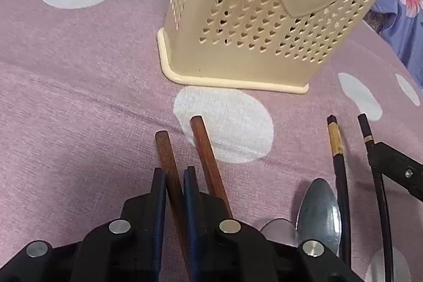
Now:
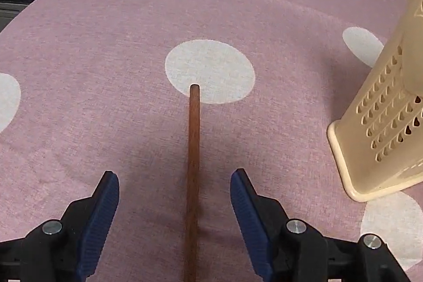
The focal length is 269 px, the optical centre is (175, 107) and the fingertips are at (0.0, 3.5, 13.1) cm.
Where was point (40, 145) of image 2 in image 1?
out of view
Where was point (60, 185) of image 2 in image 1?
out of view
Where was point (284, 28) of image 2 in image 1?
out of view
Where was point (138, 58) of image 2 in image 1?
out of view
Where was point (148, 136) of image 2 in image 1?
[9, 22]
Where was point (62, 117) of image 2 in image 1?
out of view
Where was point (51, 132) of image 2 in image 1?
out of view
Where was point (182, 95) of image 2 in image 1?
[45, 3]
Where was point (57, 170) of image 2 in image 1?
out of view
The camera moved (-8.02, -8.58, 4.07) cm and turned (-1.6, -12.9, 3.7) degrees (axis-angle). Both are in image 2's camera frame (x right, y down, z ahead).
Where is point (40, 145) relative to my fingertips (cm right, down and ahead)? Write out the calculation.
Same point in image 1: out of view, so can't triangulate
Depth ≈ 16.0 cm
Right of the camera ≈ -8.8 cm
Down from the camera ≈ 2.5 cm
Offset = (right, down, depth) − fingertips = (-8.8, 2.5, 16.0) − (0.0, 3.5, 13.1) = (-8.8, -1.0, 2.9) cm
Would closing now pinch that exact spot? no
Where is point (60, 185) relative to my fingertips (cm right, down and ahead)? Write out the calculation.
Same point in image 1: out of view, so can't triangulate
Depth ≈ 14.5 cm
Right of the camera ≈ -6.8 cm
Down from the camera ≈ 4.6 cm
Offset = (right, down, depth) − fingertips = (-6.8, 4.6, 14.5) − (0.0, 3.5, 13.1) = (-6.8, 1.1, 1.4) cm
Would closing now pinch that exact spot? no
